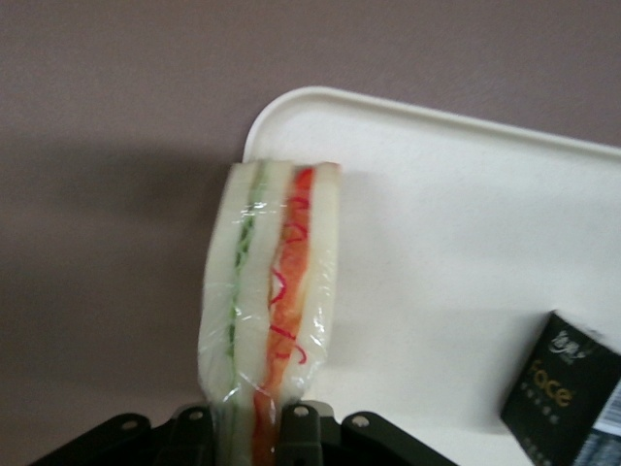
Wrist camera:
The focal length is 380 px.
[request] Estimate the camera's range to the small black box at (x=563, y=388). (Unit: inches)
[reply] 7.3 inches
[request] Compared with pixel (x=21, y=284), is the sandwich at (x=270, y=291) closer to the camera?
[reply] Yes
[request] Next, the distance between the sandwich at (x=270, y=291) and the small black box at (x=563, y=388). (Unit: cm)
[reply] 16.2 centimeters
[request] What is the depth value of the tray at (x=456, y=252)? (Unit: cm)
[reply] 20.3 centimeters
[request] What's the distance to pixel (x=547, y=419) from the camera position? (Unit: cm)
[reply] 18.9 centimeters
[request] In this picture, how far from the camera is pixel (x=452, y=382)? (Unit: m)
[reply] 0.220 meters
